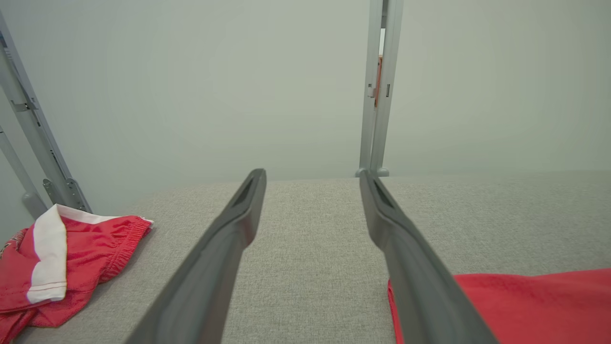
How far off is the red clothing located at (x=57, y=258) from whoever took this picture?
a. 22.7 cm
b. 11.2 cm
a
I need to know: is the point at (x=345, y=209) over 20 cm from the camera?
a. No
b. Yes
b
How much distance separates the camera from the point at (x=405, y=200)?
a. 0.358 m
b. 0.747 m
a
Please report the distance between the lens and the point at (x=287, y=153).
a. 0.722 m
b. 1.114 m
a
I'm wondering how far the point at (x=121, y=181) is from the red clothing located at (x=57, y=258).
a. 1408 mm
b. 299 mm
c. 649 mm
c
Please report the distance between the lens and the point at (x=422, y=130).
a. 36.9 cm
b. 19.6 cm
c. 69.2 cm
c
